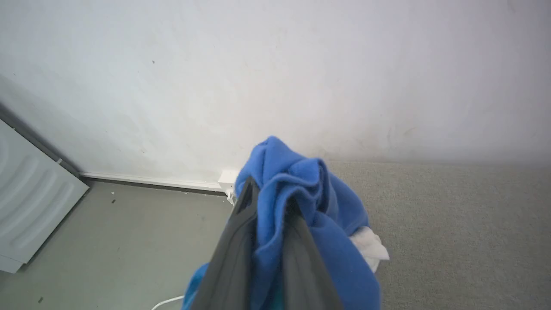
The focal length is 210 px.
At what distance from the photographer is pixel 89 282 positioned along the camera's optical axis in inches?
31.46

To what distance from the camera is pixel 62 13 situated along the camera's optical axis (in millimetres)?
479

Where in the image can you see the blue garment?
[301,194]

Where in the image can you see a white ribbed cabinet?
[29,207]

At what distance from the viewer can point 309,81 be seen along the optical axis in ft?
1.41

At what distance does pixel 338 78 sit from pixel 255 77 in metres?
0.17

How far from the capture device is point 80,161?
47.43 inches

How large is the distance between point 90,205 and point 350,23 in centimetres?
145.6

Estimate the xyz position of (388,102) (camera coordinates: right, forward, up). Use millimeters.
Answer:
(223, 411, 92)

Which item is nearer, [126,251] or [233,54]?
[233,54]

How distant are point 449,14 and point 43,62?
1.06 m

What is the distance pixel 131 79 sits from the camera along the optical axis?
58.3 cm

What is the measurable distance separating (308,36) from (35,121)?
1.42 meters

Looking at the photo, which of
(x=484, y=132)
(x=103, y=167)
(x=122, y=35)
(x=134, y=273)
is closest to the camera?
(x=484, y=132)

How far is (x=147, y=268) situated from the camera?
79.0 cm

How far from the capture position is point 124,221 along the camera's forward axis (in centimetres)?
99.1

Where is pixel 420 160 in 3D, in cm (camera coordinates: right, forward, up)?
(33.5, 48.0, -2.3)

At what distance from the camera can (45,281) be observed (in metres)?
0.84

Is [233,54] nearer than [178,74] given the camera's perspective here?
Yes
